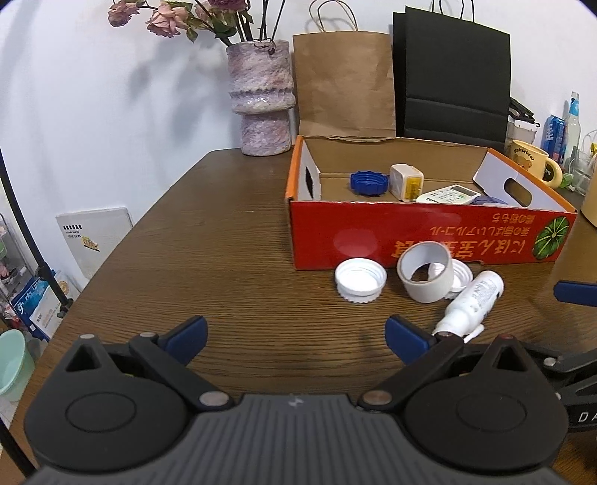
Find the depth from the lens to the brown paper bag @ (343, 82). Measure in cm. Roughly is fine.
around 48 cm
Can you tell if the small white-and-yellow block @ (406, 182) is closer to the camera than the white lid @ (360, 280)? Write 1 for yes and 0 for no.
0
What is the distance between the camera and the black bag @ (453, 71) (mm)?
around 397 mm
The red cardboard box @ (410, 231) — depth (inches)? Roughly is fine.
around 8 in
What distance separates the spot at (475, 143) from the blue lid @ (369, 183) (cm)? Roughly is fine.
around 34 cm
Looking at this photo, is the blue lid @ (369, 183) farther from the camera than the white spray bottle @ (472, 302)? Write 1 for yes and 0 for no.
1
